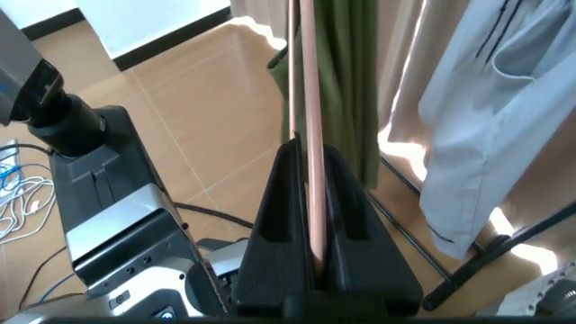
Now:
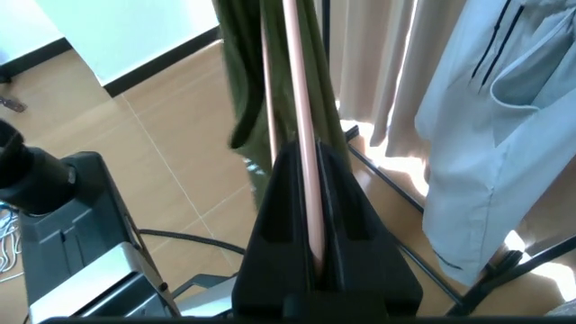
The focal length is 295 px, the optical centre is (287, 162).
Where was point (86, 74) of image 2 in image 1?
[95, 47]
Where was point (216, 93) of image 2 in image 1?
[224, 72]
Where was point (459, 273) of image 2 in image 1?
[451, 246]
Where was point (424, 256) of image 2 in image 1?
[418, 236]
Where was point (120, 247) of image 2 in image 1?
[147, 187]
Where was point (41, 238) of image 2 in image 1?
[74, 177]
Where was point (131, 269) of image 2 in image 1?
[158, 206]
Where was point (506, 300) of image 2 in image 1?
[492, 279]
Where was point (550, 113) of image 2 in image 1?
[544, 82]
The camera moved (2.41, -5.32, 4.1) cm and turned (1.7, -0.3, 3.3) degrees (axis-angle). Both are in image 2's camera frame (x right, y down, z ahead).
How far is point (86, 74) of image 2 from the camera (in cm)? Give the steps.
Same point in image 1: (95, 47)
Lens distortion: small
Without the rotation = (95, 47) rotated by (-1.7, 0.3, -3.3) degrees = (93, 68)
Disparity in x = 93 - 86 = 7 px, too small to triangulate
Depth by eye ≈ 199.6 cm
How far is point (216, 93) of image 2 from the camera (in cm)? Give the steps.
Same point in image 1: (224, 72)
Lens distortion: small
Without the rotation = (224, 72) rotated by (-1.7, 0.3, -3.3) degrees = (221, 85)
Disparity in y = 85 - 93 = -8 px, too small to triangulate
Depth by eye ≈ 165.4 cm
